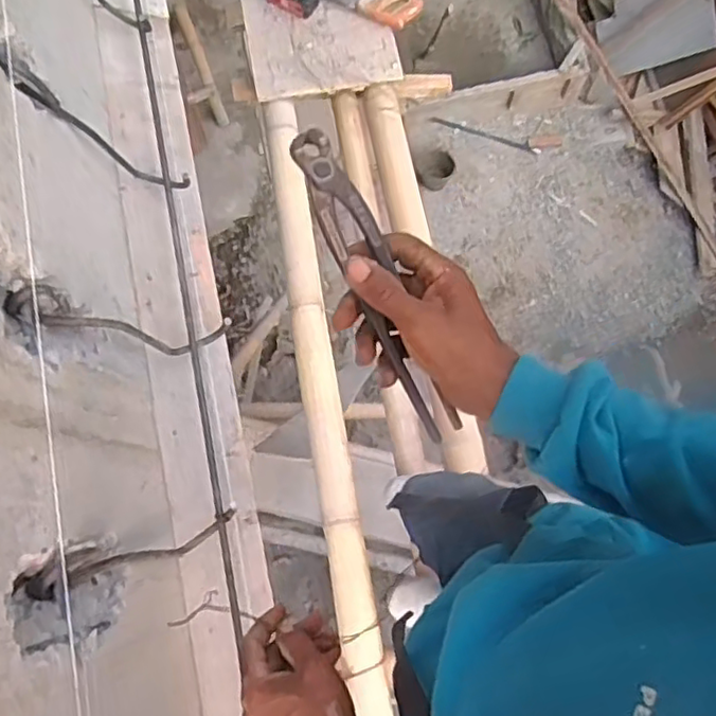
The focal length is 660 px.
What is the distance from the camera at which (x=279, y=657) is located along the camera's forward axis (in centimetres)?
53.4

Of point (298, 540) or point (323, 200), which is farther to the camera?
point (298, 540)

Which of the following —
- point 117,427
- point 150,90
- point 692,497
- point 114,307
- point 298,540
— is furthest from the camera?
point 298,540

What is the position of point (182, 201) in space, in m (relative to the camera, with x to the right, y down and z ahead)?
(-0.214, -0.191, 0.807)

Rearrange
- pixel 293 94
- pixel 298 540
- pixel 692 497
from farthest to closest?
pixel 298 540 → pixel 293 94 → pixel 692 497

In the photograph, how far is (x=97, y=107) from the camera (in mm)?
768

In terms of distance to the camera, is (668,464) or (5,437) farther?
(5,437)

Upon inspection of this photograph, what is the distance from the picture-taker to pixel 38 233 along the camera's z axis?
21.52 inches

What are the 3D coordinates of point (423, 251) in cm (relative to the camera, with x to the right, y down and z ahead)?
(4.3, -7.0, 43.4)

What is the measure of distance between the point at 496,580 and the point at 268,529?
2.040 m

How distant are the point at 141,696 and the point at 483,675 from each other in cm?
29.0

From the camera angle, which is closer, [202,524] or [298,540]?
[202,524]

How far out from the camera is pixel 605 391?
374 millimetres

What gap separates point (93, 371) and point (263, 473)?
1863 millimetres

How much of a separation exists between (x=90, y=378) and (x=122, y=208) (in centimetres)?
27.5

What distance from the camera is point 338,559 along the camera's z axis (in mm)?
1310

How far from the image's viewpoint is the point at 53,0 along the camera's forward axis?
2.294 feet

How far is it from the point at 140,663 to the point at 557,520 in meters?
0.351

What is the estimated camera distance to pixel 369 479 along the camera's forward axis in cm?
186.5

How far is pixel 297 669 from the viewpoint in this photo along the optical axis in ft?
1.641

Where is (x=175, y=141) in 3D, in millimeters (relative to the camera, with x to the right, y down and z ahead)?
(-230, -273, 830)

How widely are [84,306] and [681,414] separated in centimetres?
49.7

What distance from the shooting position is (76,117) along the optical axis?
690mm
